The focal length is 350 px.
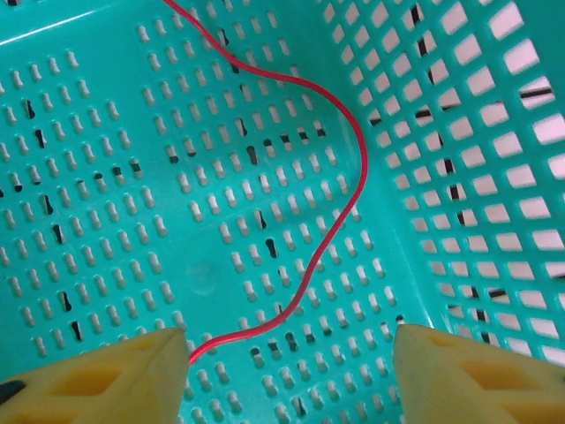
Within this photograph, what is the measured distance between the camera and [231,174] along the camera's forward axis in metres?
0.170

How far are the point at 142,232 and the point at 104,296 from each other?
3.5 centimetres

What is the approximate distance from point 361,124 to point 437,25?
61mm

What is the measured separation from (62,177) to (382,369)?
18.1 cm

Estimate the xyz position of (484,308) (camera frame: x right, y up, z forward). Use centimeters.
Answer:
(8.4, -3.9, 14.3)

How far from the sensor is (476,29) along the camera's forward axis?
0.101 meters

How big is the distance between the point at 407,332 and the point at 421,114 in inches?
3.73

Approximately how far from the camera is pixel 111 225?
0.543 ft

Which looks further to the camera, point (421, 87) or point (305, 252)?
point (305, 252)

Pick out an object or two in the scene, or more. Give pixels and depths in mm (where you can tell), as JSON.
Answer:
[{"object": "red cable", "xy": [363, 170]}, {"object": "teal basket", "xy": [106, 177], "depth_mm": 166}]

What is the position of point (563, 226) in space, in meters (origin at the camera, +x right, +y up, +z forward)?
(0.081, -0.003, 0.100)

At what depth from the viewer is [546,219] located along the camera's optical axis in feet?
0.341

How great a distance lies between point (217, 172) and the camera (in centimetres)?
17.0

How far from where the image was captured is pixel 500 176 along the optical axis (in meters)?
0.113

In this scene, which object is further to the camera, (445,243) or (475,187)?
(445,243)

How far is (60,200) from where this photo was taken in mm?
164

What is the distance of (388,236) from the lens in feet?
0.564

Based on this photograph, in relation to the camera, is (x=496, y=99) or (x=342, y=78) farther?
(x=342, y=78)
